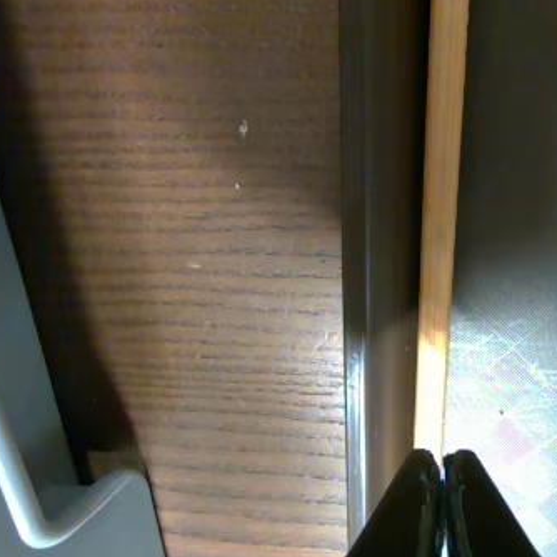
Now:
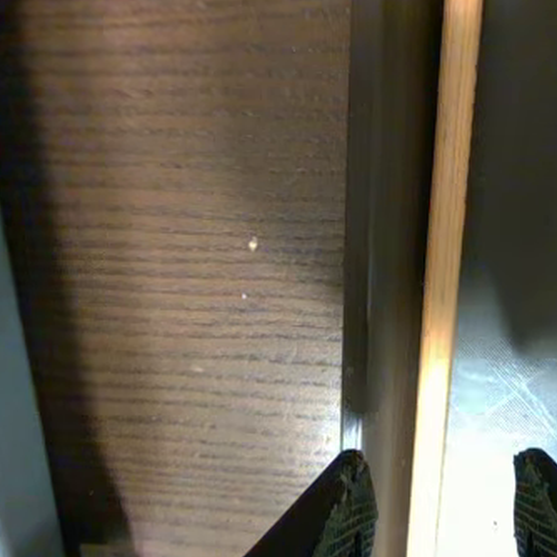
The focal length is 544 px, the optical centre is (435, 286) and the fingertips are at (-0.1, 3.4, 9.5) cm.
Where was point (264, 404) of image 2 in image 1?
[263, 300]
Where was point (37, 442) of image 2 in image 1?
[36, 351]
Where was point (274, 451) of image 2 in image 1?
[276, 349]
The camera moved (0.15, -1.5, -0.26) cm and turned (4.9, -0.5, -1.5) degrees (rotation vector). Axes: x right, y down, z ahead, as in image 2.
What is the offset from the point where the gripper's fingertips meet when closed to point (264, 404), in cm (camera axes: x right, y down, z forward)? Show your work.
Same point in image 1: (263, 300)
Lens distortion: small
Without the rotation = (263, 300) rotated by (-4.9, 0.5, 1.5) degrees = (266, 342)
Disparity in y = 342 − 404 = -62 px
Pixels from centre = 342 − 286 = 56 px
Depth = (focal length × move down − pixels from centre × move ahead) ÷ disparity = (544 × (-1.5) − 56 × (-0.26)) ÷ (-62) = (-816 − (-14.56)) ÷ (-62) = -801.44 ÷ (-62) = 12.9 cm
Right of the camera = (x − centre x) × depth ÷ focal length = (264 − 435) × 12.9 ÷ 544 = -4.1 cm
Down from the camera = (y − centre y) × depth ÷ focal length = (404 − 286) × 12.9 ÷ 544 = 2.8 cm
Offset = (right, down, depth) − fingertips = (-4.1, 2.8, 12.9) − (-0.1, 3.4, 9.5) = (-4.0, -0.6, 3.4) cm
Would closing now pinch that exact spot? no
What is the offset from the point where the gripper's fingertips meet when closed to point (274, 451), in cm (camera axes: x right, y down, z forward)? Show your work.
Same point in image 1: (276, 349)
Lens distortion: small
Without the rotation = (276, 349) rotated by (-4.9, 0.5, 1.5) degrees = (277, 392)
Disparity in y = 392 − 451 = -59 px
Pixels from centre = 392 − 286 = 106 px
Depth = (focal length × move down − pixels from centre × move ahead) ÷ disparity = (544 × (-1.5) − 106 × (-0.26)) ÷ (-59) = (-816 − (-27.56)) ÷ (-59) = -788.44 ÷ (-59) = 13.4 cm
Right of the camera = (x − centre x) × depth ÷ focal length = (274 − 435) × 13.4 ÷ 544 = -4.0 cm
Down from the camera = (y − centre y) × depth ÷ focal length = (451 − 286) × 13.4 ÷ 544 = 4.1 cm
Offset = (right, down, depth) − fingertips = (-4.0, 4.1, 13.4) − (-0.1, 3.4, 9.5) = (-3.9, 0.7, 3.9) cm
Would closing now pinch that exact spot? no
